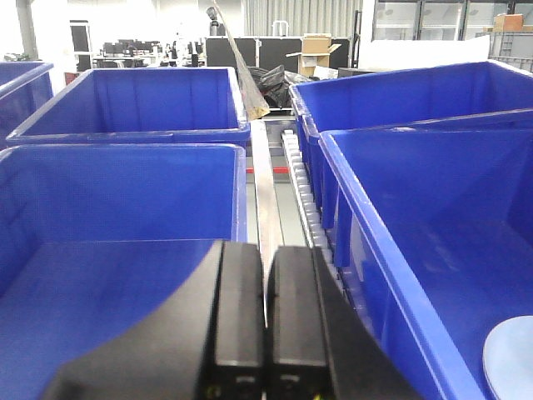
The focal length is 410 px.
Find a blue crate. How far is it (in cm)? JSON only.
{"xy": [132, 104], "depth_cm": 103.5}
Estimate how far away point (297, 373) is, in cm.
7.5
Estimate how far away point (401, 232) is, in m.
0.677
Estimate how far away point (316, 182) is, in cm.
73.8
